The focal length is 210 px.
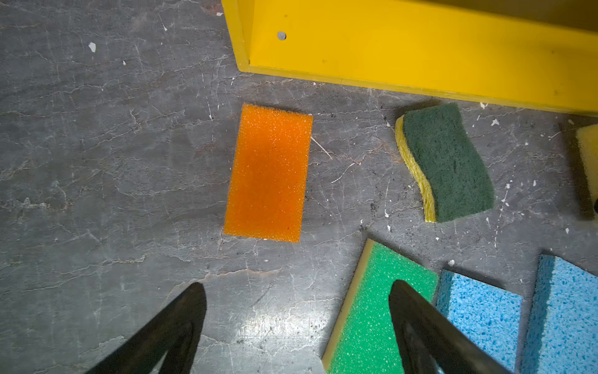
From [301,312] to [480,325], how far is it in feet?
0.555

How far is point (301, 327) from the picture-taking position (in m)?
0.194

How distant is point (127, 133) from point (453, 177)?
0.324 m

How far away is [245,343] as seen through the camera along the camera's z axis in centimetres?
18.5

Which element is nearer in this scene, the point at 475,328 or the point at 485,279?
the point at 475,328

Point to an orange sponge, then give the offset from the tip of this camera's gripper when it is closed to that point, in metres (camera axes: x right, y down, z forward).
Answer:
[268,175], offset (-0.027, -0.054, 0.097)

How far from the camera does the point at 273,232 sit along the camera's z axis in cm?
18.5

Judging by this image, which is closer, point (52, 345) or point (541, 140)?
point (52, 345)

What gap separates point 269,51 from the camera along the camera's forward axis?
0.219m

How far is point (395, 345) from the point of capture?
0.183m

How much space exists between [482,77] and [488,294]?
22.4cm

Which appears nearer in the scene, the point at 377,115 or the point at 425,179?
the point at 425,179

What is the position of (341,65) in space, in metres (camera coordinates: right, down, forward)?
(0.047, -0.115, 0.228)

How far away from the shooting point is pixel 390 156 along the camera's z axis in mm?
230

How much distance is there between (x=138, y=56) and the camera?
21.5 centimetres

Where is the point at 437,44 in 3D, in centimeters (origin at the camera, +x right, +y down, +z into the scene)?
(16.4, -14.8, 24.6)

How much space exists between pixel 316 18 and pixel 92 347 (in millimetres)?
360

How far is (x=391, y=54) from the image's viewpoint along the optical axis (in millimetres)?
237
